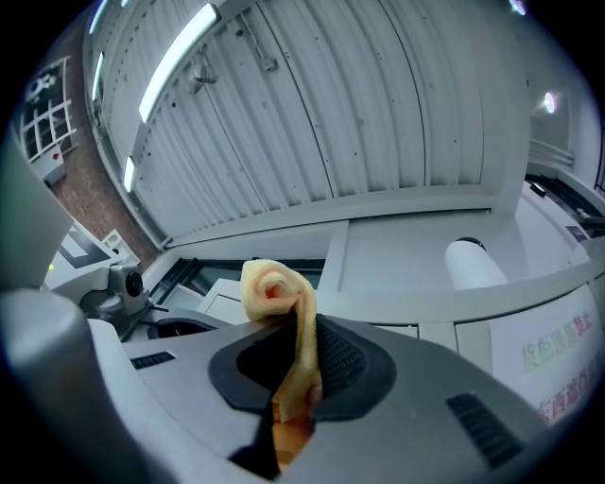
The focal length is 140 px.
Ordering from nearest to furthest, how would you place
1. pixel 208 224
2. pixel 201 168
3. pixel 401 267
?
pixel 401 267 < pixel 201 168 < pixel 208 224

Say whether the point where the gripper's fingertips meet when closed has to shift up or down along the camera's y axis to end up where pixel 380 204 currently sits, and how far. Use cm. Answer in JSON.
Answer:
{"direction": "up", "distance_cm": 32.5}

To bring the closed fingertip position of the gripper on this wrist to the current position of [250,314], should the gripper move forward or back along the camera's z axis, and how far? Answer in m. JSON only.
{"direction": "back", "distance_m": 0.018}

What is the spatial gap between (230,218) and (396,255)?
194.7 cm

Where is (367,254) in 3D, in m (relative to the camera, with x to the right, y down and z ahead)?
(0.355, 0.065, 0.779)

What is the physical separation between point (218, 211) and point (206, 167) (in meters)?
0.62

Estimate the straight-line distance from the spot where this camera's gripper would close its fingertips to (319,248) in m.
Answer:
1.11

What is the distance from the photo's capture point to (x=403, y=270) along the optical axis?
61.9 cm

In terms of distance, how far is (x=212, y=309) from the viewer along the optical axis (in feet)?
0.61

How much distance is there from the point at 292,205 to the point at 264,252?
593 millimetres

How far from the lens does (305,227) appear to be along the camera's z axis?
120.8cm

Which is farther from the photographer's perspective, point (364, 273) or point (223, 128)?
point (223, 128)

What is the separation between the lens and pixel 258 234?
1446mm

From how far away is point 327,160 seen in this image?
3.303 feet

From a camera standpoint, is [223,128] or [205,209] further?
[205,209]

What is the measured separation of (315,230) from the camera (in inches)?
44.14

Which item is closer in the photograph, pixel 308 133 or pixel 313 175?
pixel 308 133

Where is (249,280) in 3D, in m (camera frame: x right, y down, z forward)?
(-0.037, 0.025, 0.090)

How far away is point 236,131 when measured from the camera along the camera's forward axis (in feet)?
3.32

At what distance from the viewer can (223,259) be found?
2032 millimetres

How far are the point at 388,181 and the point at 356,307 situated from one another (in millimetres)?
1173

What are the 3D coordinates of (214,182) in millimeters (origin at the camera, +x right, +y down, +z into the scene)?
(-1084, -724, 1476)

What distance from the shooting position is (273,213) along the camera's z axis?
1.48 meters

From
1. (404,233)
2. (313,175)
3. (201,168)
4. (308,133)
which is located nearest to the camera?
(404,233)

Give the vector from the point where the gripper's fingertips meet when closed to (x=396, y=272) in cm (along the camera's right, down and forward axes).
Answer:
(45.6, 9.1, 52.2)

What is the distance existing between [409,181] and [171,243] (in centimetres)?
509.9

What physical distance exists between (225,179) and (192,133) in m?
0.66
